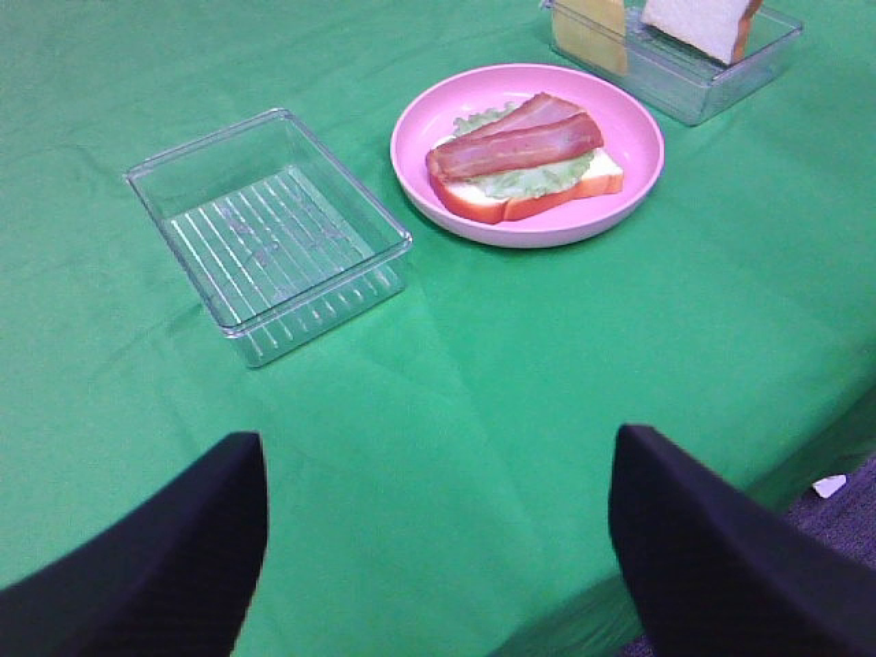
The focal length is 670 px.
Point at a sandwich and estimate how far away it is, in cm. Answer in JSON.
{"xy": [512, 163], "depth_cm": 51.1}
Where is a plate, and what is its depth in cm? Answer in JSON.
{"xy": [631, 130], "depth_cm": 54.9}
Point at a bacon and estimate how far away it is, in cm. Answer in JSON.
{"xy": [463, 158], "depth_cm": 51.6}
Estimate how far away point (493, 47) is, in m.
0.679
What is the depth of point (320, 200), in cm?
53.5
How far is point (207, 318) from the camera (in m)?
0.464
